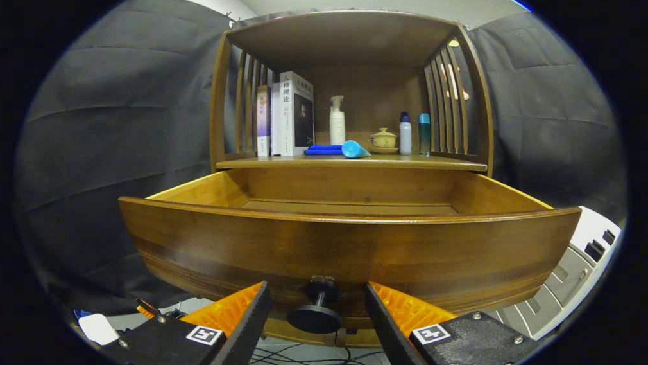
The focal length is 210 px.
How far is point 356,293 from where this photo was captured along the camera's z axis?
143mm

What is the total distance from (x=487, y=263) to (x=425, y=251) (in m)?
0.071

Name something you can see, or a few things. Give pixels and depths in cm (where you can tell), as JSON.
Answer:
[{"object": "blue cloth", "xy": [324, 147], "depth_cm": 55.0}, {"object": "small lidded cup", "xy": [383, 141], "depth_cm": 54.2}, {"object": "white pump bottle", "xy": [336, 121], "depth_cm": 57.5}, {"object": "countertop", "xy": [414, 162], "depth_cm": 32.5}, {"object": "round dark knob", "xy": [316, 308]}, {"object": "light blue tube", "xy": [355, 149], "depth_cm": 35.2}]

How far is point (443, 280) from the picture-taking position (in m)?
0.131

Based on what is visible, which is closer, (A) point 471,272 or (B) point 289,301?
(A) point 471,272

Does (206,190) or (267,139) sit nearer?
(206,190)

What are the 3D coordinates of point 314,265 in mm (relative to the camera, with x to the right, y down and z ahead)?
(-7, 68, 141)

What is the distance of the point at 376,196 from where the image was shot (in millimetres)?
452

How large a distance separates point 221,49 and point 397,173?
51.3cm

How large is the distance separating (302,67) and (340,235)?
731mm

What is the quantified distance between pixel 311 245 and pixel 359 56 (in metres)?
0.675

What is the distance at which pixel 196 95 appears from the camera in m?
0.868

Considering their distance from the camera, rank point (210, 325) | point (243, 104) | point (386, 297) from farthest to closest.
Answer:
point (243, 104), point (386, 297), point (210, 325)

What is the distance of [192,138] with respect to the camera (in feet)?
2.834

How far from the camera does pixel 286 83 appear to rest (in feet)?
1.629

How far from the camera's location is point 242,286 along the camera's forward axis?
160 mm

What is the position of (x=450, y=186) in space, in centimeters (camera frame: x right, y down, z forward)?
(28.9, 0.6, 41.8)

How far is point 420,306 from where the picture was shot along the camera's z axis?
91mm
